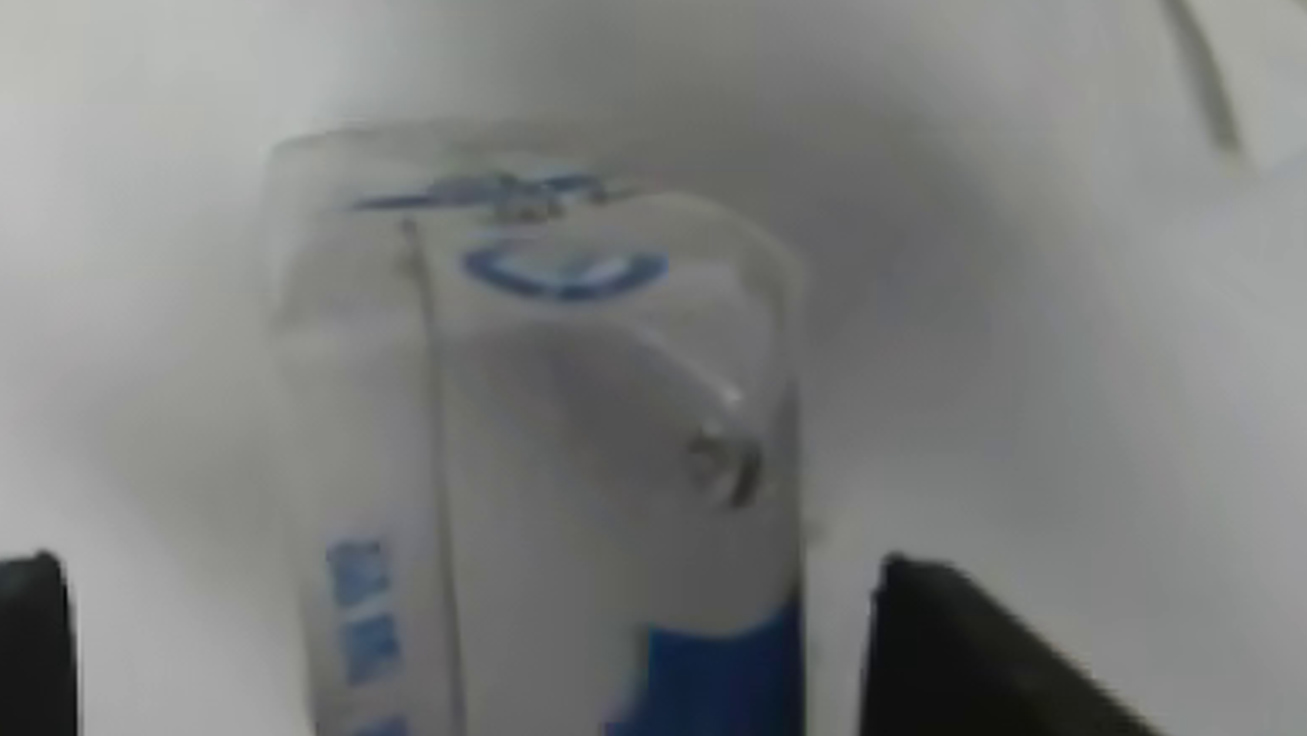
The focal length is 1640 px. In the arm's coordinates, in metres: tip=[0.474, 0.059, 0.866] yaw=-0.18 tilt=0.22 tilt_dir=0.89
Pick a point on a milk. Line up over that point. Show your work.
Milk: at (535, 596)
Where the gripper would land: (473, 690)
Offset right in the picture ≈ 0.003 m
Offset up in the picture ≈ 0.012 m
Picture right, in the arm's axes = (cos(yaw), sin(yaw)) = (cos(-0.18), sin(-0.18)) = (0.984, -0.179)
Picture up, in the arm's axes = (-sin(yaw), cos(yaw)) = (0.179, 0.984)
Move = offset right × picture right + offset up × picture up = 0.003 × (0.984, -0.179) + 0.012 × (0.179, 0.984) = (0.005, 0.011) m
Target = tip + move = (0.474, 0.059) + (0.005, 0.011) = (0.479, 0.070) m
Distance to move = √(0.005² + 0.011²) = 0.012 m
Lined up before the move (within 0.02 m)? 0.012 < 0.02, so yes
